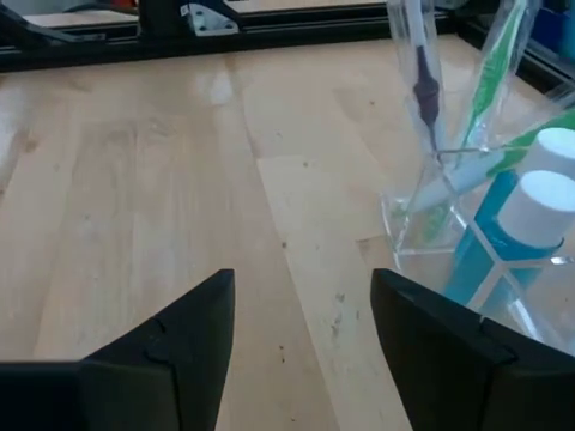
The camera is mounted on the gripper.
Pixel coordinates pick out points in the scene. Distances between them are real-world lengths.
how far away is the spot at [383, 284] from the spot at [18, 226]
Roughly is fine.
0.25 metres.
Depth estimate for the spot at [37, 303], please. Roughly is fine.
0.21 metres.
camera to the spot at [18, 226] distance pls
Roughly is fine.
0.25 metres.
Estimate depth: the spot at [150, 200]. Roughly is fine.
0.27 metres.
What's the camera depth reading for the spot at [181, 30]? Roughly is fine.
0.43 metres.
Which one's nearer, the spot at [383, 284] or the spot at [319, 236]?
The spot at [383, 284].
